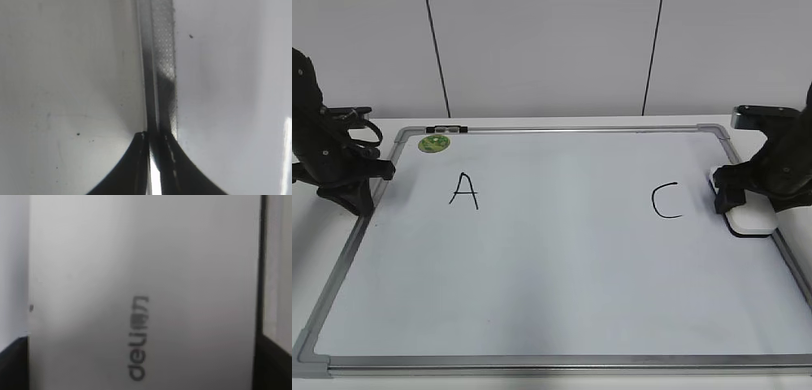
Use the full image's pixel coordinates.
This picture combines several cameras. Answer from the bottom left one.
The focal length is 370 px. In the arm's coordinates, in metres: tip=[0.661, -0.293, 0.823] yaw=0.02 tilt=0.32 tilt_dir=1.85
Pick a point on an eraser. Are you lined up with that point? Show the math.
Eraser: at (141, 264)
Going straight down, the gripper lands at: (139, 359)
Error right in the picture ≈ 0.003 m
Error up in the picture ≈ 0.032 m
Picture right, in the arm's axes = (cos(yaw), sin(yaw)) = (cos(0.02), sin(0.02)) = (1.000, 0.020)
Picture up, in the arm's axes = (-sin(yaw), cos(yaw)) = (-0.020, 1.000)
Move = error right × picture right + error up × picture up = 0.003 × (1.000, 0.020) + 0.032 × (-0.020, 1.000) = (0.002, 0.032) m
New position = tip + move = (0.661, -0.293) + (0.002, 0.032) = (0.663, -0.261) m
Length of the move = √(0.002² + 0.032²) = 0.032 m
Lined up (within 0.02 m)? 0.032 ≥ 0.02, so no
